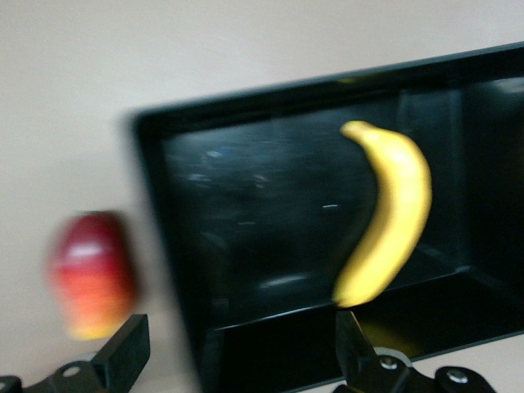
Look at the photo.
For the curved yellow banana at pixel (389, 213) to end up at the glossy black box at pixel (189, 246), does it shift right or left?
Answer: left
Say left or right: where is the round red apple at pixel (92, 274) relative to the gripper in the picture?
Answer: left
In image coordinates, must the curved yellow banana at pixel (389, 213) move up or down to reach the round red apple at pixel (92, 274)?
Answer: down
Would the gripper's fingertips pass the glossy black box at pixel (189, 246) on a forward move of 80 mm?
Answer: no
